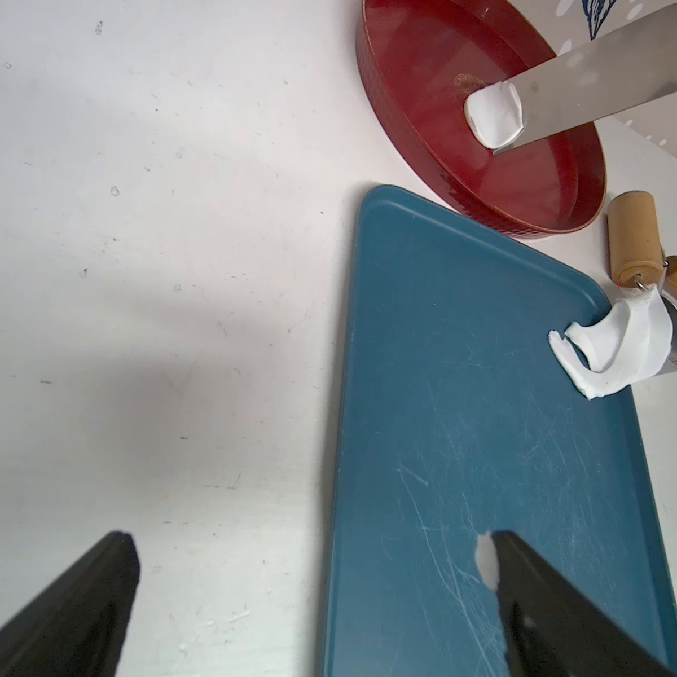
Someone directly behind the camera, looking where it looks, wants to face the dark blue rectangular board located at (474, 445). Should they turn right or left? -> right
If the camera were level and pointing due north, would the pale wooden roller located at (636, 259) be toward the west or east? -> east
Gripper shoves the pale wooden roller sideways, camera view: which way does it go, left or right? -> right
